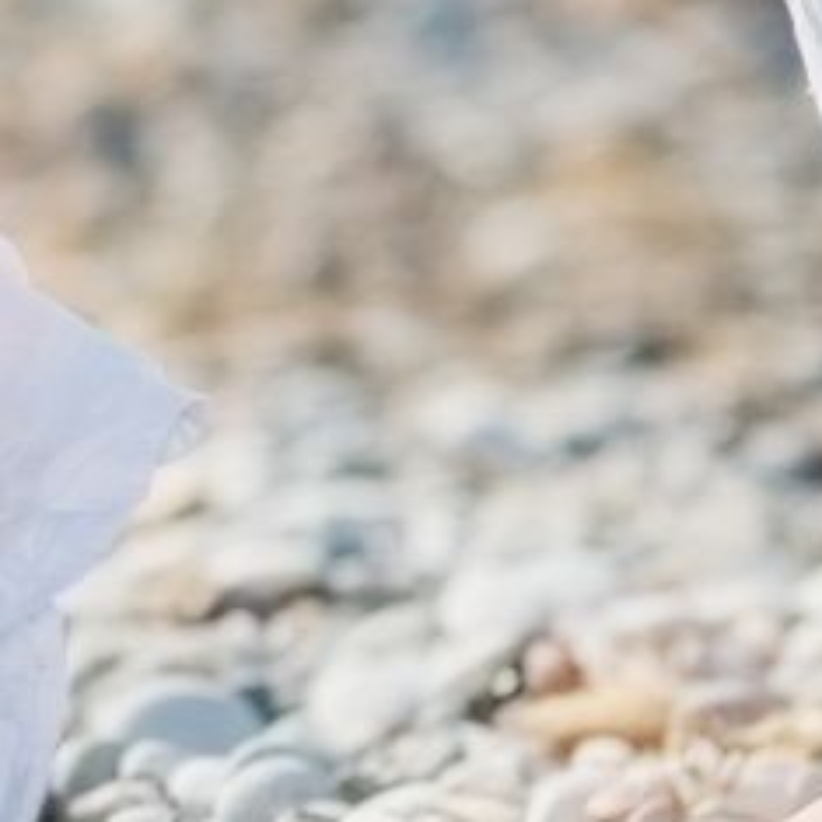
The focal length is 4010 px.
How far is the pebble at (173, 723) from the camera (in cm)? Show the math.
Edge pixels: (105, 718), (264, 718)
Real size ≈ 13.6 cm
Apparent size = 264 - 105 = 159 px
Distance from the camera = focal length · real size / apparent size = 4010 · 13.6 / 159 = 343.0 cm
